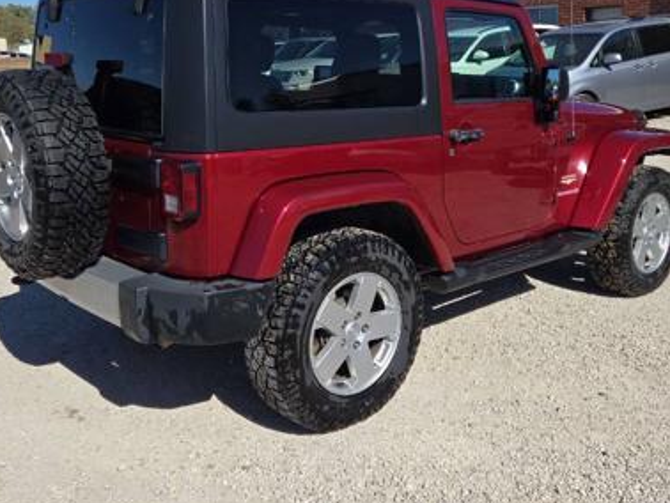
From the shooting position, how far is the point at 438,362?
4.03 meters

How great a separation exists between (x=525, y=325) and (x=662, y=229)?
135 cm

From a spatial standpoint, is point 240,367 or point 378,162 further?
point 240,367

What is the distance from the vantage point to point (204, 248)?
2880 millimetres

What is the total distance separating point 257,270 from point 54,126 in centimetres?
98

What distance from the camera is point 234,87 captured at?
112 inches

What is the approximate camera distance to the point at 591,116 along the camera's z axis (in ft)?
15.4

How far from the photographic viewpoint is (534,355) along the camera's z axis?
4.08 metres

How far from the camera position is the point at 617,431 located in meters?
3.31

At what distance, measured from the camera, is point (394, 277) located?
337 centimetres

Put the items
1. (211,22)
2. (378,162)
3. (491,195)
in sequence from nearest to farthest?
(211,22) → (378,162) → (491,195)

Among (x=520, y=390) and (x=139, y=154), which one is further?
(x=520, y=390)

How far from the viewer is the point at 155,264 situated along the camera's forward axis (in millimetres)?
3102

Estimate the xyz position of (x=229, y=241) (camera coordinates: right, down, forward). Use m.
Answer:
(-0.41, -0.04, 2.91)

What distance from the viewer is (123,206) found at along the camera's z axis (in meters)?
3.20

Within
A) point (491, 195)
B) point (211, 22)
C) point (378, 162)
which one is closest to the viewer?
point (211, 22)

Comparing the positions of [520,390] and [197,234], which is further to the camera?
[520,390]

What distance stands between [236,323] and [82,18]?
1671 mm

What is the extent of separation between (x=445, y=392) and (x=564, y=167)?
1675mm

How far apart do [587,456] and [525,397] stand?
542 mm

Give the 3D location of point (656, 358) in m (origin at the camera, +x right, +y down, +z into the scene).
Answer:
(1.74, 0.58, 4.00)

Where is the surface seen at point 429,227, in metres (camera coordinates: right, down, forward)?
(0.45, -0.12, 3.51)

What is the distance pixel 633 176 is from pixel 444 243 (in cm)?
191
